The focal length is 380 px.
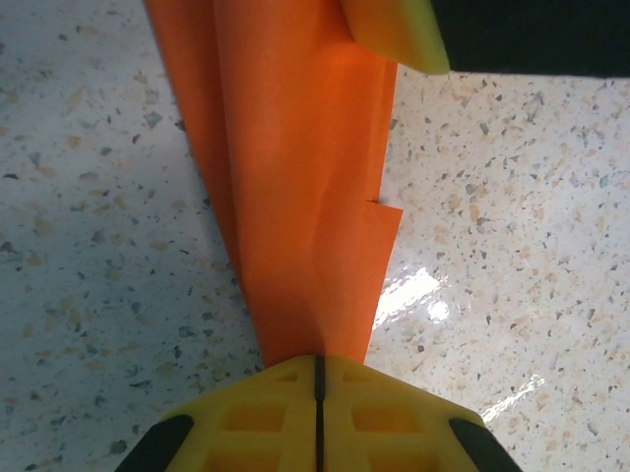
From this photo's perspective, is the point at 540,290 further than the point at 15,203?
Yes

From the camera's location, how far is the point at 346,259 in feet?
0.304

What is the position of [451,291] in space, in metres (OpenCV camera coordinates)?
(0.037, 0.015, 0.103)

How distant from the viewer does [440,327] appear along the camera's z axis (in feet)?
0.341

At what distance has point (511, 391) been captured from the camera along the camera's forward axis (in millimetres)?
114

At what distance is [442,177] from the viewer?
0.098 meters

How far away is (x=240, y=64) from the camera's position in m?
0.078

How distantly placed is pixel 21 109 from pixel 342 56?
0.066 m

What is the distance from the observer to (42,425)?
0.267ft

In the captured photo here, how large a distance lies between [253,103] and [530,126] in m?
0.075

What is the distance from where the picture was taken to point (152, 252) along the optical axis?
3.25 inches

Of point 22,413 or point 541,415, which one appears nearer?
point 22,413

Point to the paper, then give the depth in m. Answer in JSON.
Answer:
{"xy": [296, 198], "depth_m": 0.087}

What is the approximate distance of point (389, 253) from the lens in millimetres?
96

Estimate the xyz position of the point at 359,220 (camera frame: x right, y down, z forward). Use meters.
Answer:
(0.011, -0.004, 0.092)

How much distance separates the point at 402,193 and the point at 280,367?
50 mm

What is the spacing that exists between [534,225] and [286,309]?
0.241ft
